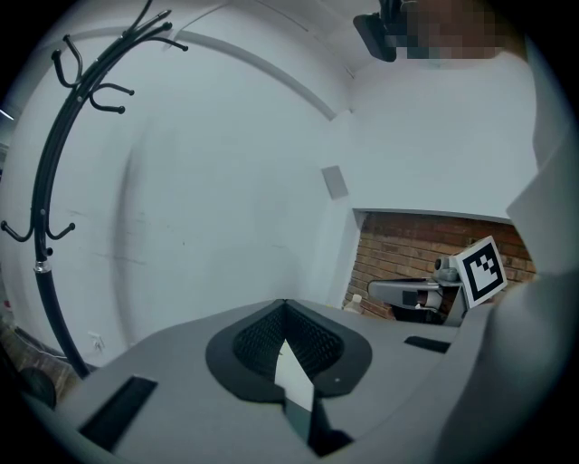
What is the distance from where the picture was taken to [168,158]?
42.0 cm

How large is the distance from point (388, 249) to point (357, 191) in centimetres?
44.1

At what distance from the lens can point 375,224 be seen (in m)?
0.875

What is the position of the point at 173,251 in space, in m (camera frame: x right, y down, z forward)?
(-0.487, 0.086, 0.478)

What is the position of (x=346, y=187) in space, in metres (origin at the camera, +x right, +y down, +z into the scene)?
(0.393, -0.294, 0.843)

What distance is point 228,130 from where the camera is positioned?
540 millimetres

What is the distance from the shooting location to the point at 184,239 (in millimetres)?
502

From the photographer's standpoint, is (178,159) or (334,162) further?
(334,162)

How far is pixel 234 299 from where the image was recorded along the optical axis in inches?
25.54

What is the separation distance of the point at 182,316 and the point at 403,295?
2.707 ft

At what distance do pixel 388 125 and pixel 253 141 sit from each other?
0.950 metres

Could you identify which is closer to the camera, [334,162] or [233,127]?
[233,127]

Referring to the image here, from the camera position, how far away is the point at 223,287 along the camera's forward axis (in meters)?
0.615

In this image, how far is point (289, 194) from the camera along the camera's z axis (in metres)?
0.779

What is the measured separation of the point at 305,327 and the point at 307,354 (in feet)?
0.073

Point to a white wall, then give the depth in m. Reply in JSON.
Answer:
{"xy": [227, 181], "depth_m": 0.581}

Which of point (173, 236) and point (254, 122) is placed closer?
point (173, 236)

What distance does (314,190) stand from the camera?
88.8 centimetres

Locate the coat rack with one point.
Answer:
(38,208)

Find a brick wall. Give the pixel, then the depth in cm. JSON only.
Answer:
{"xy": [408, 250], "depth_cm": 67.0}
